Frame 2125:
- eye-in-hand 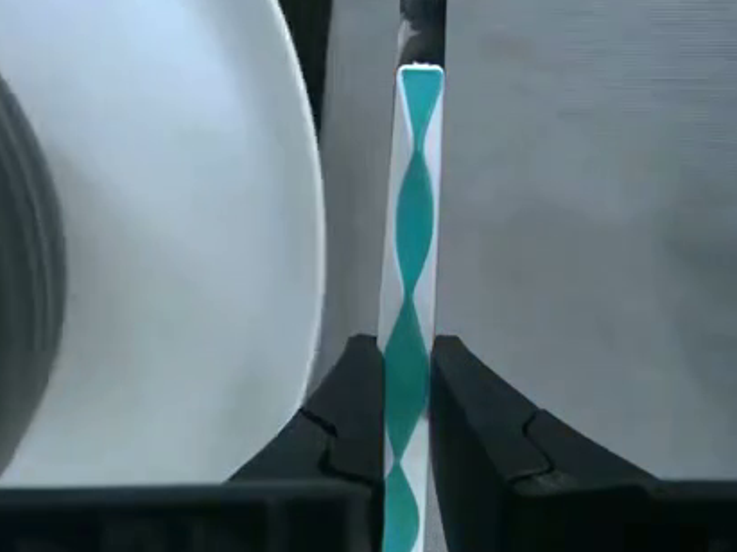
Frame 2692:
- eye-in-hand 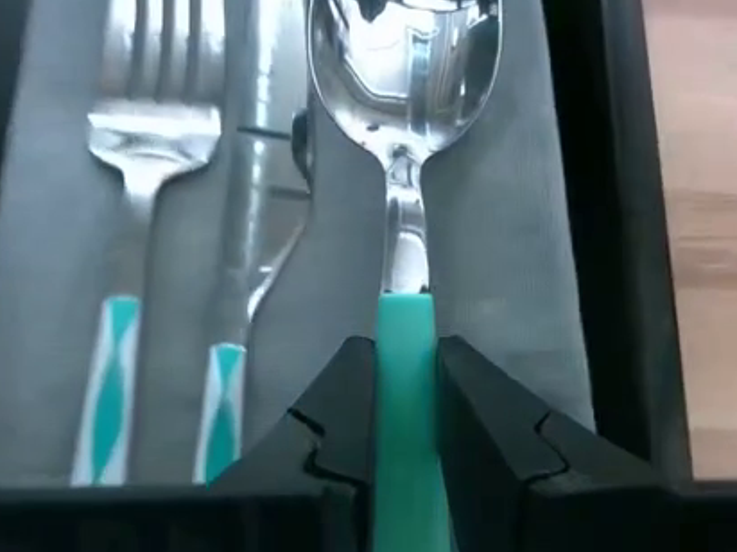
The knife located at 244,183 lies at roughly 13.1 centimeters from the camera.
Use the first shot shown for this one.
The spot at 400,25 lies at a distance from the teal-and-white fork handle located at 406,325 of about 6.9 centimeters.
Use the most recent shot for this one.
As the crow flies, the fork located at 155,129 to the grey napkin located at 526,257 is 8.7 centimeters.
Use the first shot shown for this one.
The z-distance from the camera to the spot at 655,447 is 15.0 centimeters.
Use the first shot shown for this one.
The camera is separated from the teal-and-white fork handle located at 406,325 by 10.6 centimeters.
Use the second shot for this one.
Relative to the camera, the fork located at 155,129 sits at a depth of 13.1 centimeters.
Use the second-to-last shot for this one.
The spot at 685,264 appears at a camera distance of 13.9 centimeters.
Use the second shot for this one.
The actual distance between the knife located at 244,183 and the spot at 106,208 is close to 3.1 centimeters.
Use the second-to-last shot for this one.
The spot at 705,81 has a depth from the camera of 12.7 centimeters.
